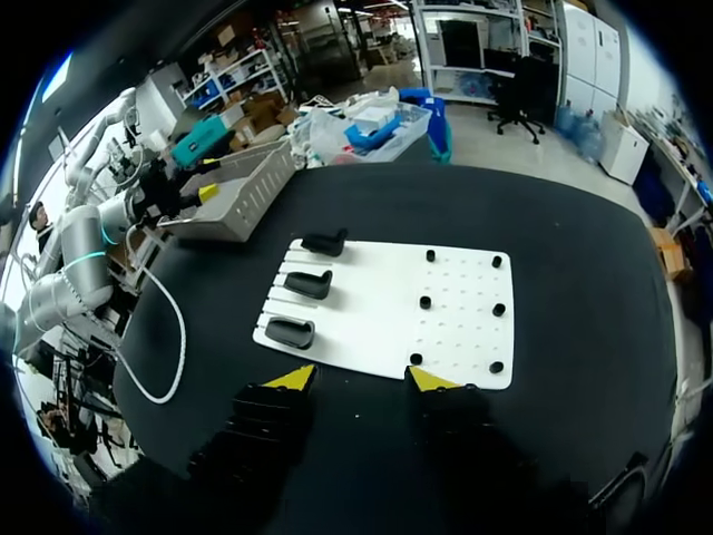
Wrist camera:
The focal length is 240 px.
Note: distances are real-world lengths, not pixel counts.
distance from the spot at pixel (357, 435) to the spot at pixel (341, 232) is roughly twenty-three centimetres
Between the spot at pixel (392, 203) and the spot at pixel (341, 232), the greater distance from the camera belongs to the spot at pixel (392, 203).
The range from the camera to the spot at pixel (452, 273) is twenty-five centimetres.
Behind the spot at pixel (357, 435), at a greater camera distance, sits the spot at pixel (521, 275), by four centimetres.
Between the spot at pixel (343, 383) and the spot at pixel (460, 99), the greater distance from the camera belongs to the spot at pixel (460, 99).
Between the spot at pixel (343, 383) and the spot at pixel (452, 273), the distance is seventeen centimetres.
